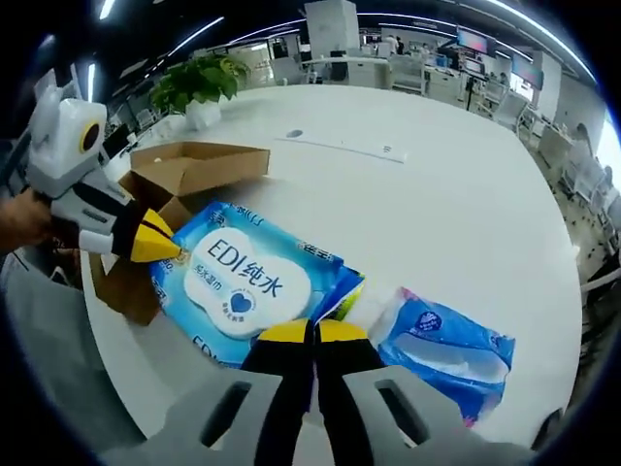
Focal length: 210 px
Q1. whether the potted green plant seen at (194, 83) is farther from the viewer than the surface at (447, 274)
Options: No | Yes
A1. Yes

Q2. Which has the larger distance to the camera, the surface at (167, 285) or the surface at (457, 226)?
Options: the surface at (167, 285) | the surface at (457, 226)
A2. the surface at (457, 226)

Q3. Straight-line distance, the surface at (189, 358) to the potted green plant seen at (194, 83)?
Options: 737 millimetres | 1516 millimetres
A3. 737 millimetres

Q4. The surface at (189, 358) — depth?
Options: 96 millimetres | 257 millimetres | 157 millimetres
A4. 157 millimetres

Q5. Depth-wise, which is further back, the surface at (404, 341) or the surface at (200, 247)?
Options: the surface at (200, 247) | the surface at (404, 341)
A5. the surface at (200, 247)

Q6. Tell me the distance from the viewpoint to the surface at (436, 206).
Options: 1176 millimetres | 249 millimetres | 418 millimetres | 701 millimetres
A6. 249 millimetres

Q7. What's the distance between the surface at (447, 274) and the surface at (167, 285)?
Options: 275 millimetres | 76 millimetres | 145 millimetres
A7. 275 millimetres

Q8. The surface at (457, 226) to the surface at (200, 247), how far?
Options: 299 millimetres | 486 millimetres
A8. 299 millimetres

